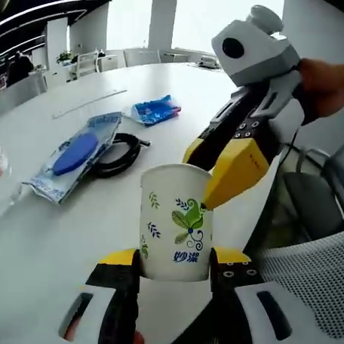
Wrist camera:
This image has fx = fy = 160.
From the lens, the blue packet at x=155, y=112 is about 36.8 cm away.
From the lens, the white paper cup at x=175, y=226 is about 9.3 cm away.
The physical width of the white paper cup at x=175, y=226 comes out to 5.0 cm.
The 3D distance between the blue packet at x=155, y=112 and the white paper cup at x=175, y=226 comes to 34.1 cm.
